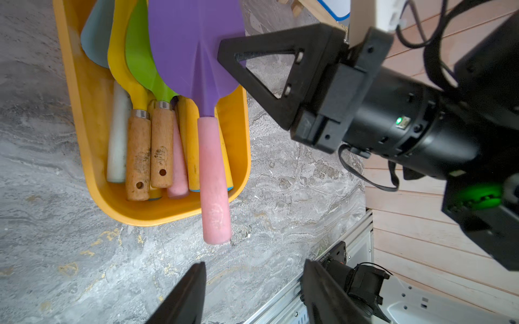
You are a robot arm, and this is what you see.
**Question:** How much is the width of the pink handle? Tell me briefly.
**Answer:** I'd say 2.1 cm.

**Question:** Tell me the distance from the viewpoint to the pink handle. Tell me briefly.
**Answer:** Around 14.8 cm.

